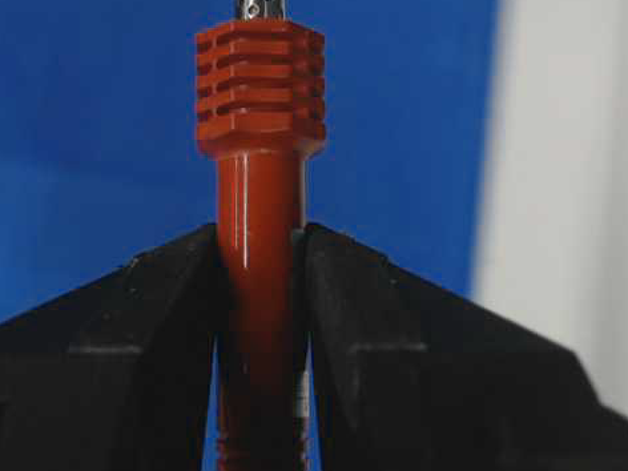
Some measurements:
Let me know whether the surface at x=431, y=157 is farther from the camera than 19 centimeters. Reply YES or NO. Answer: YES
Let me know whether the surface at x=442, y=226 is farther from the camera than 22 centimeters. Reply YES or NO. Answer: YES
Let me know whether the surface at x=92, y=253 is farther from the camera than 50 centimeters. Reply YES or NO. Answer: NO
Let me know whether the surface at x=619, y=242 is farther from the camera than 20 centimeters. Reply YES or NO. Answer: YES
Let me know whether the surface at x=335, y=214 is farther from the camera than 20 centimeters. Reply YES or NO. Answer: YES
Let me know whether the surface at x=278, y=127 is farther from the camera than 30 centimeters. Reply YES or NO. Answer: NO
